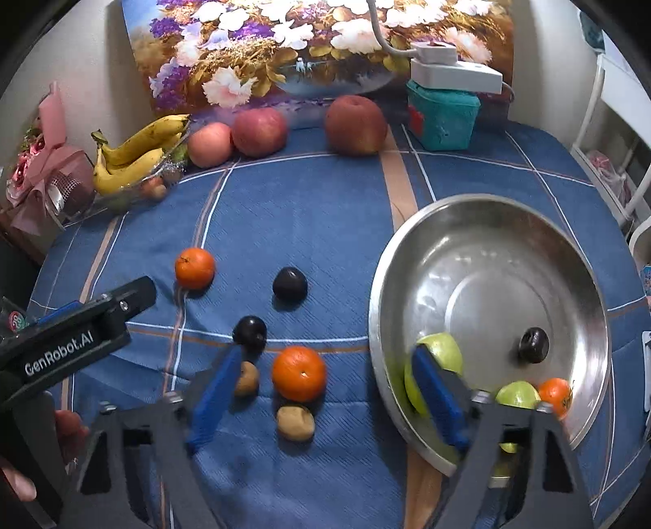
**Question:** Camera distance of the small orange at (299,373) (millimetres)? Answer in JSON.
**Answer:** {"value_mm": 147}

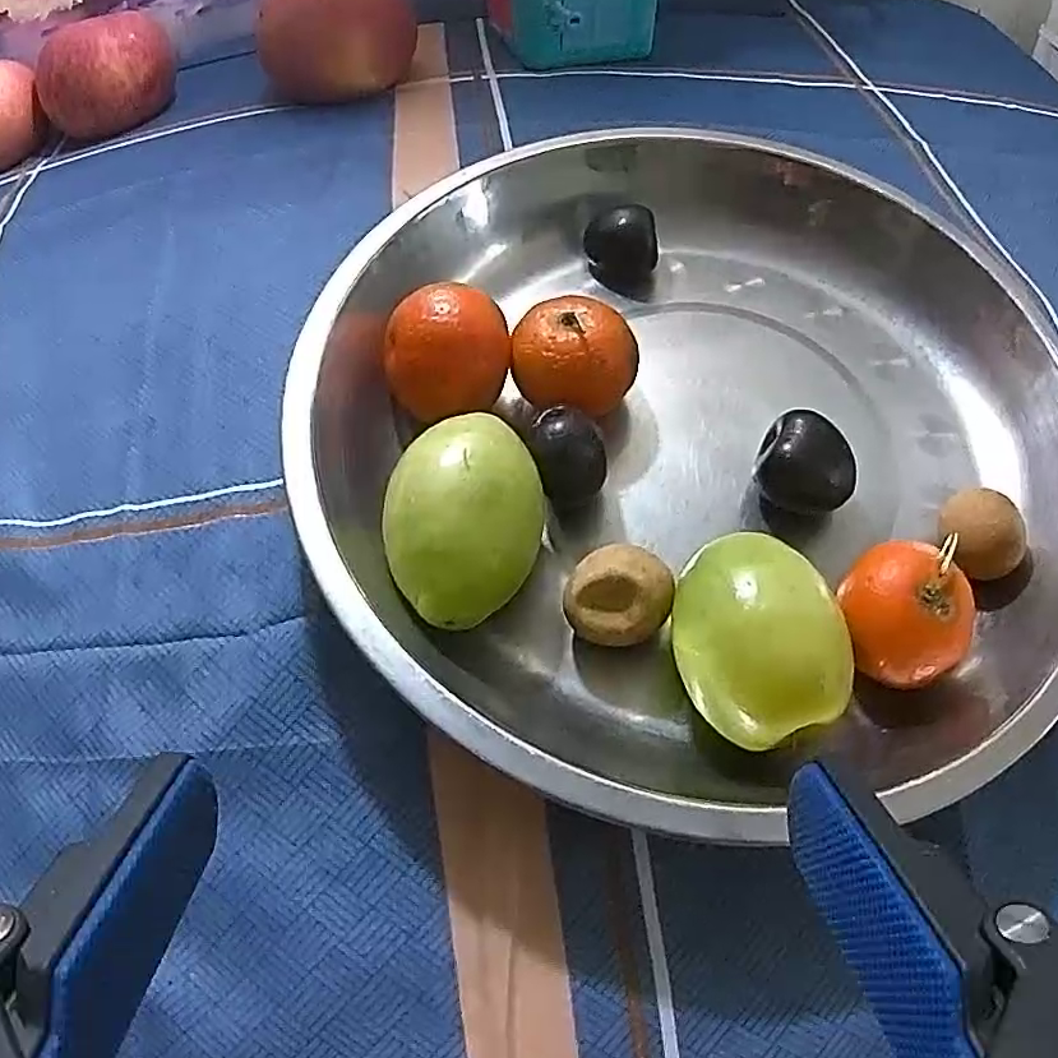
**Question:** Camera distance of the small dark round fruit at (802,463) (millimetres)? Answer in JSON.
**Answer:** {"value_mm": 196}

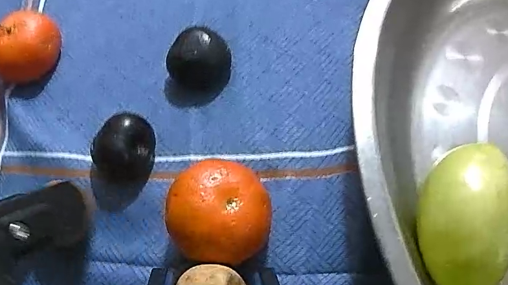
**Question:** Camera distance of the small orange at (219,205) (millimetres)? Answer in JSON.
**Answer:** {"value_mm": 126}

